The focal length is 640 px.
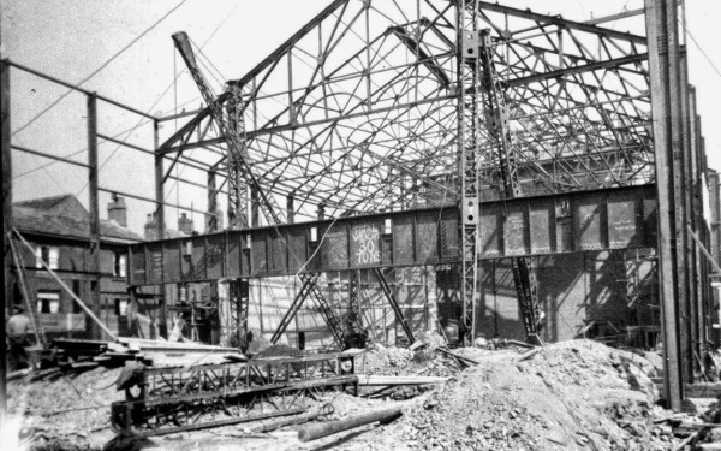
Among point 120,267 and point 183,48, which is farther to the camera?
point 120,267

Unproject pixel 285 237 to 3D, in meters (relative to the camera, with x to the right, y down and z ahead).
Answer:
(-2.77, 0.44, 23.66)

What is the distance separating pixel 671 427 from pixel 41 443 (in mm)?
10692

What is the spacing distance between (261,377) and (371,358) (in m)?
6.06

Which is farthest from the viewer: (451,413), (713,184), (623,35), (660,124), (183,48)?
(713,184)

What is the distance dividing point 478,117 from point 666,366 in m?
10.5

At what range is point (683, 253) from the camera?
13234 mm

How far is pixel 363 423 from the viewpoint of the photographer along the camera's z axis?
408 inches

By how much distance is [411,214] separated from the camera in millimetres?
21328

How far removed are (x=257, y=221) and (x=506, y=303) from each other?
43.0ft

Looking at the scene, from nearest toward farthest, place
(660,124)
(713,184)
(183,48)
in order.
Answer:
(660,124), (183,48), (713,184)

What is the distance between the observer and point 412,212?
21.2 m

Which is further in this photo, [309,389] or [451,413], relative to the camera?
[309,389]

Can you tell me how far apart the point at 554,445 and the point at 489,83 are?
50.3ft

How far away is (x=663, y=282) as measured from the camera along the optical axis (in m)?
13.2

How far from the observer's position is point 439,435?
9.82 metres

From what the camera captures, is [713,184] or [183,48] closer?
[183,48]

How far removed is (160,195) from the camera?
1091 inches

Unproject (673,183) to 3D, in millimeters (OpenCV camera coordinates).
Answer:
(6492, -872, 13289)

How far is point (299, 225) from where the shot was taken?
23422 millimetres

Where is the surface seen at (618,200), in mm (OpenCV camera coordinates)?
(7467, -731, 18562)

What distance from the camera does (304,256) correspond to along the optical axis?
23.4 meters

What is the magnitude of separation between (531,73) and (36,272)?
23.5m
